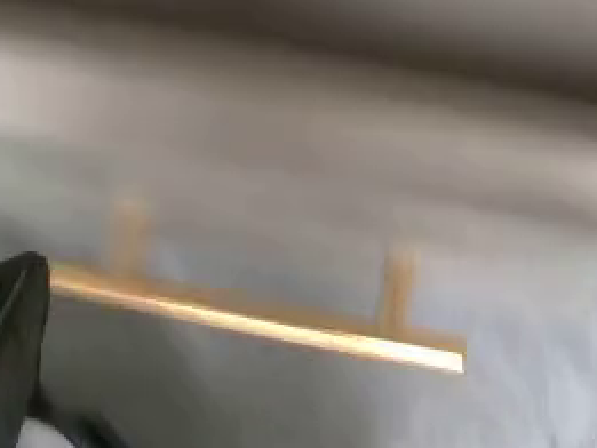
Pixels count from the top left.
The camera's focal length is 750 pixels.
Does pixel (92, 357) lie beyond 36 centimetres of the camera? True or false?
true

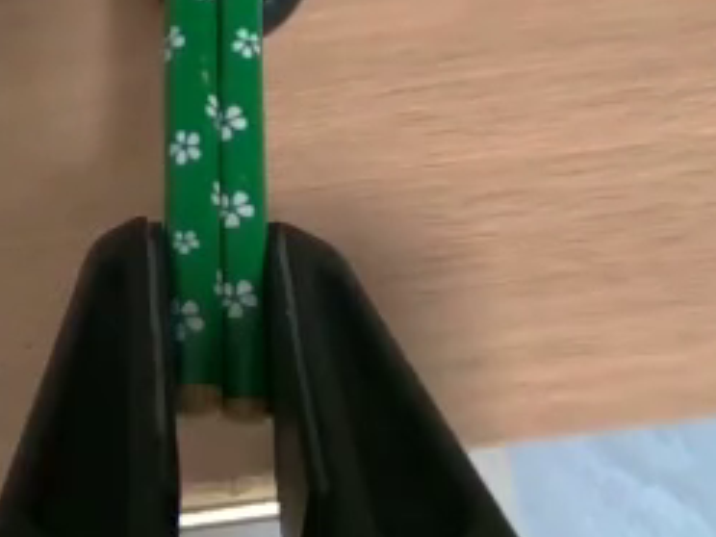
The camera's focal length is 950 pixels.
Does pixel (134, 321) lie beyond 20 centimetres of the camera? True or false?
false

